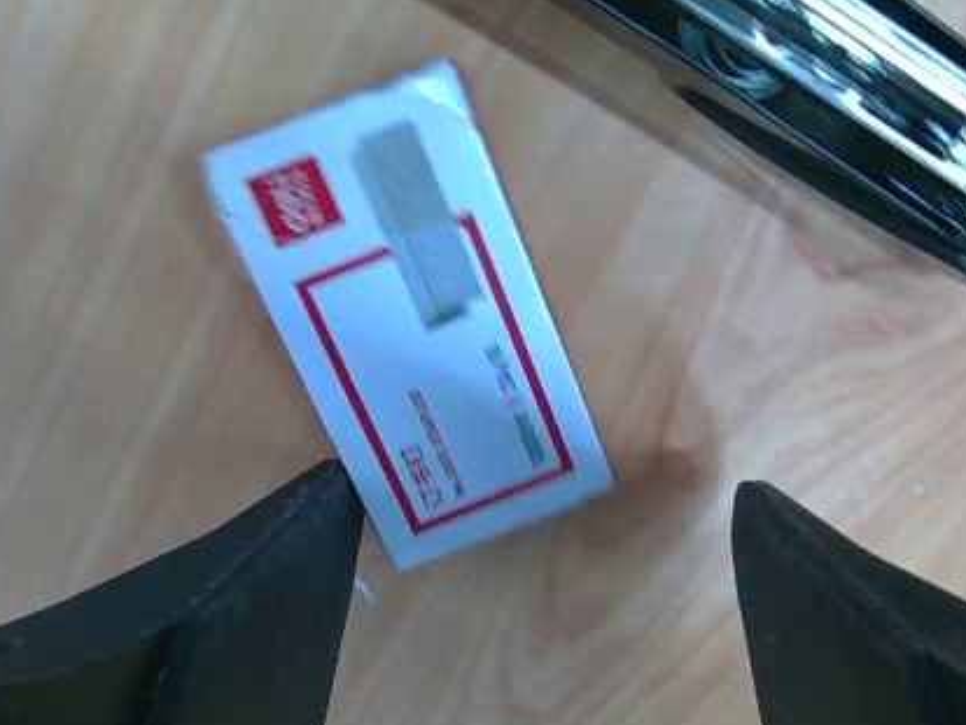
Question: Give me the depth of the red-and-white box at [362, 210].
Answer: 125 millimeters

Question: sideways offset the red-and-white box vs gripper
Answer: Left by 25 millimeters

